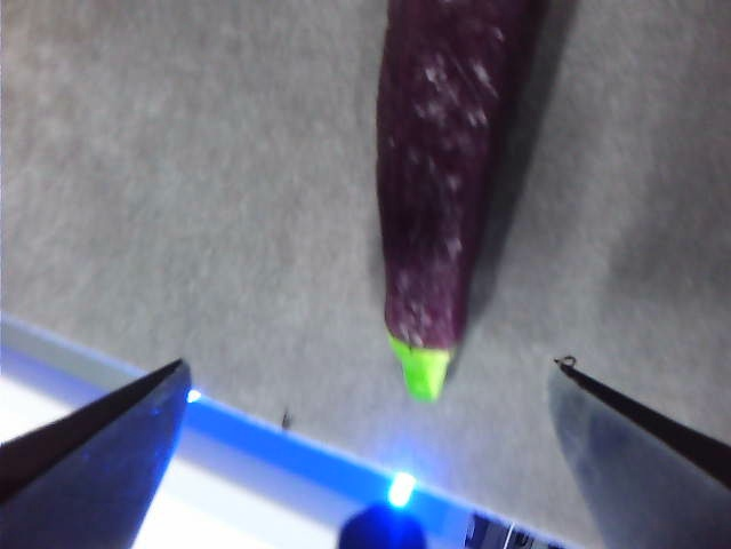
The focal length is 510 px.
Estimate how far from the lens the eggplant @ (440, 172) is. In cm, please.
Around 14.5 cm
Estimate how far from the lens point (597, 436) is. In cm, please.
Around 10.1 cm
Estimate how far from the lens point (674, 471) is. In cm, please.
Around 8.3 cm
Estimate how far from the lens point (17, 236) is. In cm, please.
Around 24.0 cm
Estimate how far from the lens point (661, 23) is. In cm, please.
Around 14.8 cm
